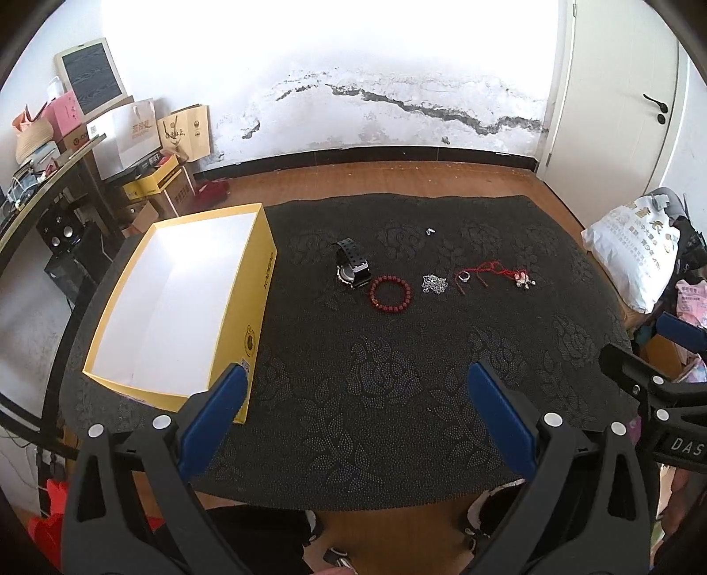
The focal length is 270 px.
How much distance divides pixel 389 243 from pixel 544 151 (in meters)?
1.795

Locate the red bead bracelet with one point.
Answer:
(390, 294)

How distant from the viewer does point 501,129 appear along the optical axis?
4.570 feet

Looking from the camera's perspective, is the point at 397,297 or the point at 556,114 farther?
the point at 556,114

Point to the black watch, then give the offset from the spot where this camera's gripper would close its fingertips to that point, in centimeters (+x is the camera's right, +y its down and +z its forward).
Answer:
(351, 268), offset (-0.2, -6.0, 24.8)

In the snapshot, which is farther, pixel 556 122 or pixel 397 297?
pixel 556 122

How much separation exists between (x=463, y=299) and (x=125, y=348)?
55.1 cm

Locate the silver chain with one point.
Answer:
(432, 282)

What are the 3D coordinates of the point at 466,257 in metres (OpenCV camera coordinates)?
(0.200, -0.052, 0.449)

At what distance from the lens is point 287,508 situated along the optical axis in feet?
0.732

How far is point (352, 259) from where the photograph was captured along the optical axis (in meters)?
0.378

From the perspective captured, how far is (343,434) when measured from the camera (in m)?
0.283

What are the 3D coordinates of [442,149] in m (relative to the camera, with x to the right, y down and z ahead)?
(0.571, -0.888, 1.529)

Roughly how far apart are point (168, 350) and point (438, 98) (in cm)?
173.0

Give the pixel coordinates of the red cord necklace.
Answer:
(490, 270)

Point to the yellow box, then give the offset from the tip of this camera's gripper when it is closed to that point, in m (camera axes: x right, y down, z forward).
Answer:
(261, 282), offset (-0.135, -0.041, 0.251)

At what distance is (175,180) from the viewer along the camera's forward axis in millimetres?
1186

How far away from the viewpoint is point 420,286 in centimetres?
41.4

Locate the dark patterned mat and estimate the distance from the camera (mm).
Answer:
(362,398), 311 mm

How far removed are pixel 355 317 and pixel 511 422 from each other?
1.045ft

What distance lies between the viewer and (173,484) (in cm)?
4.1

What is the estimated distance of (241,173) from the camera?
5.231 ft

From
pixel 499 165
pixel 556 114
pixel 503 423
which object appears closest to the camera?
pixel 503 423
